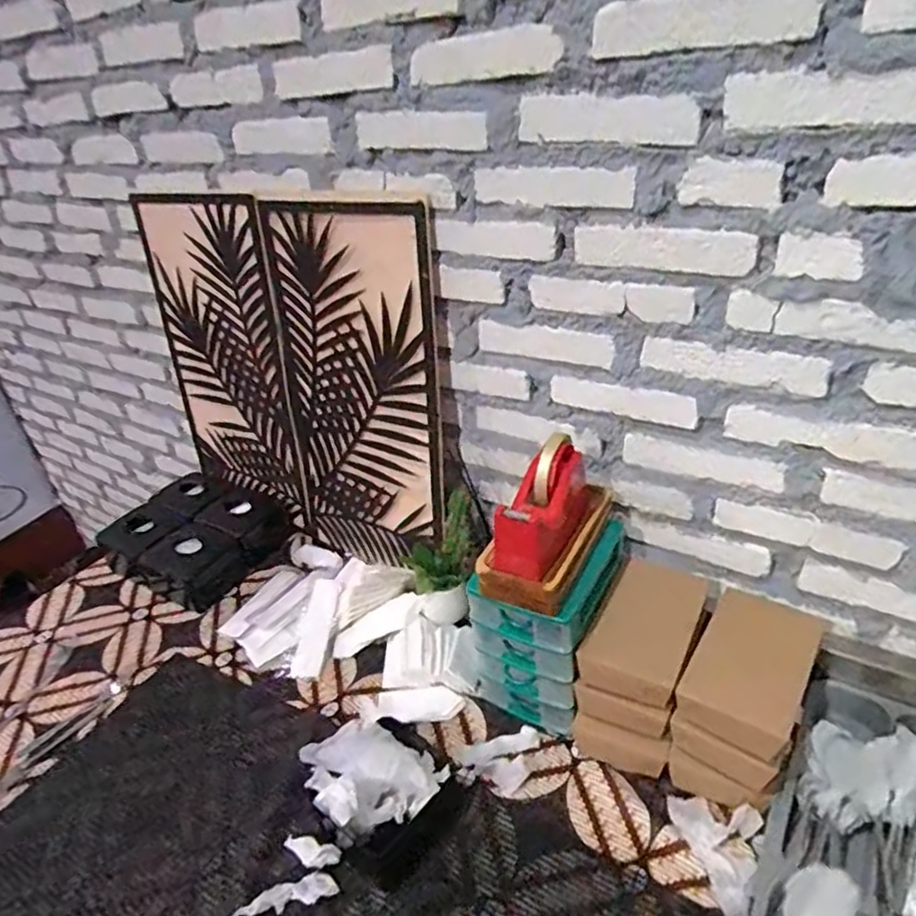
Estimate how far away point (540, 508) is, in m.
0.71
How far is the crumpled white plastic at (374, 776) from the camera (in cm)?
73.4
